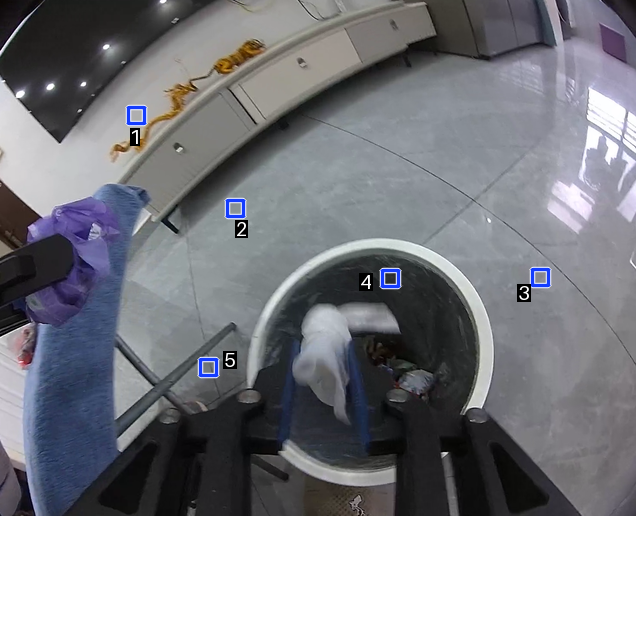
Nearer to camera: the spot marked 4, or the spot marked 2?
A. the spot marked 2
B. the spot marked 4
B.
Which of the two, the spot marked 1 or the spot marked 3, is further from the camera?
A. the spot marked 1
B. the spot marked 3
A.
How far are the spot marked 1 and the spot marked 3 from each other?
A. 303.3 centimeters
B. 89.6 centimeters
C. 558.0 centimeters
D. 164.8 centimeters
D.
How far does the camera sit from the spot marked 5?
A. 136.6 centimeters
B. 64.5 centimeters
B.
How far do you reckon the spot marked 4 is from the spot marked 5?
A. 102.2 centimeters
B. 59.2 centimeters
B.
